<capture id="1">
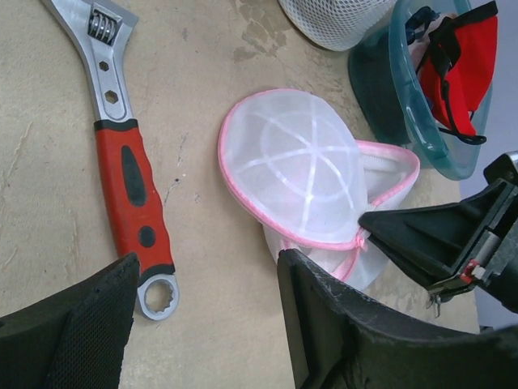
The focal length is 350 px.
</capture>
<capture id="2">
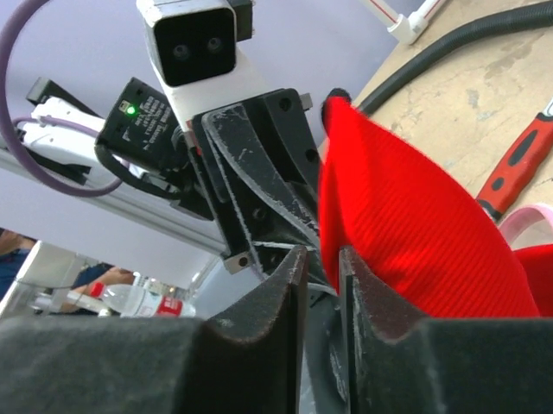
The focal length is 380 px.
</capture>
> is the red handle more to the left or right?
Right.
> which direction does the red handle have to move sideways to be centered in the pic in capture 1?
Right.
